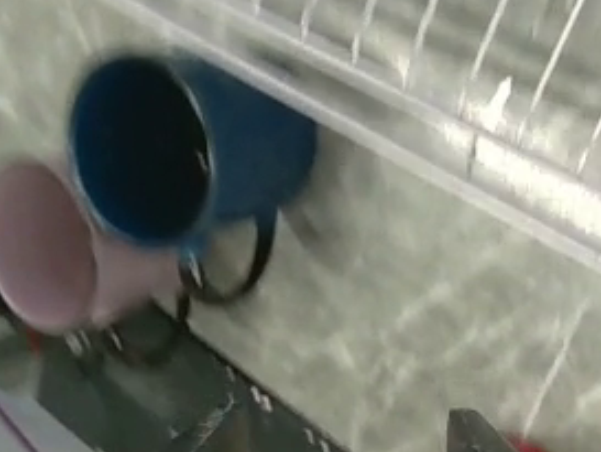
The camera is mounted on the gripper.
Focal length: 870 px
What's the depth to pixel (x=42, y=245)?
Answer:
Roughly 19.2 inches.
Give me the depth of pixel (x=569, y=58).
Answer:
Roughly 14.1 inches.
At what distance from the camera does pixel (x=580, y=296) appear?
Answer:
Roughly 14.7 inches.
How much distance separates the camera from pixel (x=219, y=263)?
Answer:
Roughly 19.5 inches.
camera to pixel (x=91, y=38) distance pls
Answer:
Roughly 20.4 inches.
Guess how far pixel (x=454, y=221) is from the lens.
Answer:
Roughly 15.9 inches.
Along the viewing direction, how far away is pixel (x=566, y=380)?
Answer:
Roughly 15.1 inches.
